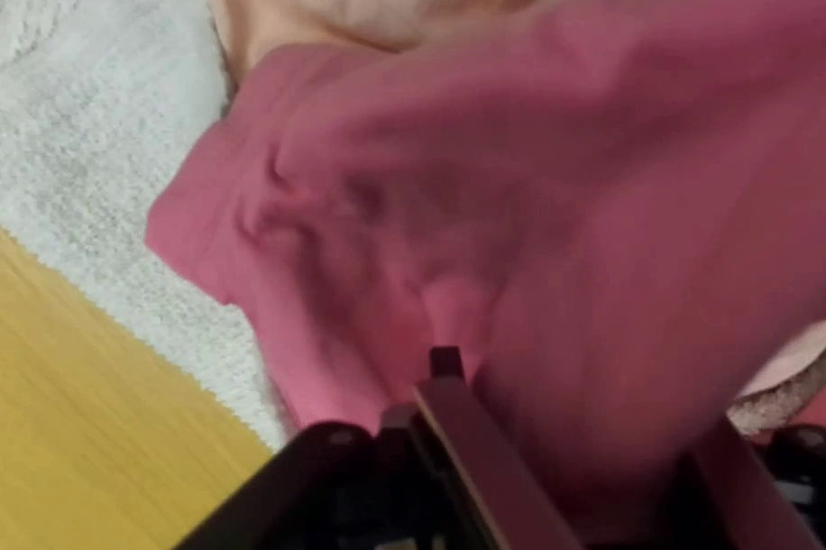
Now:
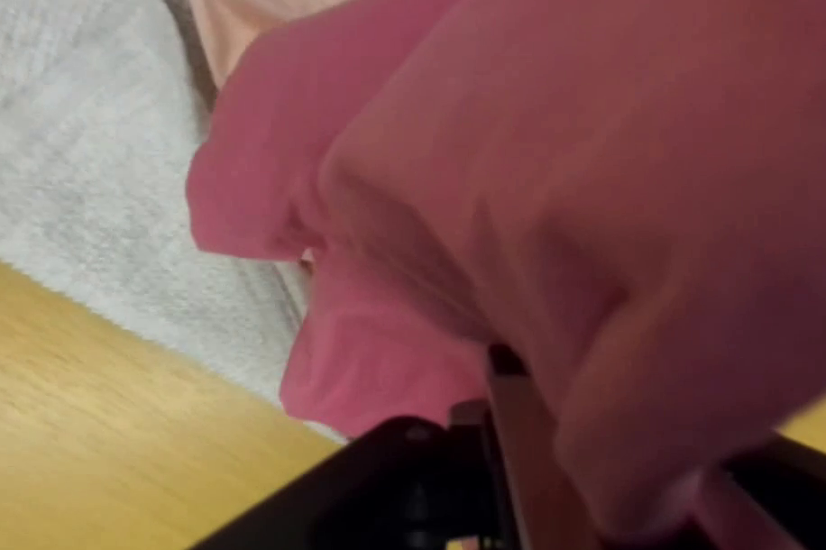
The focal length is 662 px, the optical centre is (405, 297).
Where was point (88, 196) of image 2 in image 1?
[91, 168]
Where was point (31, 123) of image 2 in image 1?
[44, 78]
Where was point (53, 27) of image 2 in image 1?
out of view
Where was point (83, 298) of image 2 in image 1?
[76, 279]
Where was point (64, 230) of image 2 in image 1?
[63, 202]
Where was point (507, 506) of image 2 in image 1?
on the gripper
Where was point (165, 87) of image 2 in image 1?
[183, 56]
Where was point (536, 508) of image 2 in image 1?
on the gripper
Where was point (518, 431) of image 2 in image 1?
on the gripper
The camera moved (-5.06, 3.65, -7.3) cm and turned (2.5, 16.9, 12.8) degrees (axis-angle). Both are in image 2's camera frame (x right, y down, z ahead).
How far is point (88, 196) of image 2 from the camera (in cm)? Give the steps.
Same point in image 1: (91, 168)
Lens distortion: small
Corrected for the turn = (91, 168) rotated by (-2.5, -16.9, -12.8) degrees = (-217, 286)
Parallax in x = -217 - 88 = -305 px
Pixels from centre = -217 - 405 = -622 px
Depth = (focal length * move right - pixels from centre * move ahead) / parallax = (662 * (-5.06) - (-622) * (-7.3)) / (-305) = (-3349.72 - 4540.6) / (-305) = -7890.32 / (-305) = 25.9 cm
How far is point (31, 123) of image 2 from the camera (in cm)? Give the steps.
Same point in image 1: (44, 78)
Lens distortion: small
Corrected for the turn = (44, 78) rotated by (-2.5, -16.9, -12.8) degrees = (-312, 188)
Parallax in x = -312 - 31 = -343 px
Pixels from centre = -312 - 405 = -717 px
Depth = (focal length * move right - pixels from centre * move ahead) / parallax = (662 * (-5.06) - (-717) * (-7.3)) / (-343) = (-3349.72 - 5234.1) / (-343) = -8583.82 / (-343) = 25.0 cm
